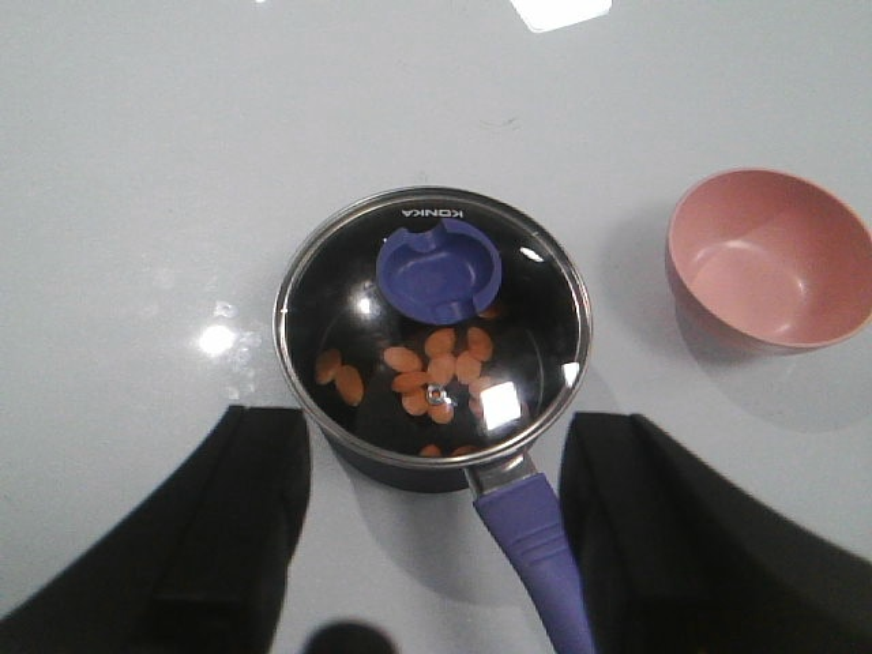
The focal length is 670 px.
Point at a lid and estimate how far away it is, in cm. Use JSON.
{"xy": [433, 312], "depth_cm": 31.6}
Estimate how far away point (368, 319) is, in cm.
41.3
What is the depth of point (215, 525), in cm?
8.0
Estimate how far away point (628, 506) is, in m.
0.088
